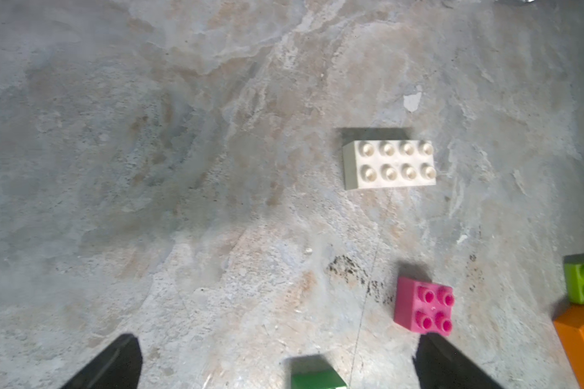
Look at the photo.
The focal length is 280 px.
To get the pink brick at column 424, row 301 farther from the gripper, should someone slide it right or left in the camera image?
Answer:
right
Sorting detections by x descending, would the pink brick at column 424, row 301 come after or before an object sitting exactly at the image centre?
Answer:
before
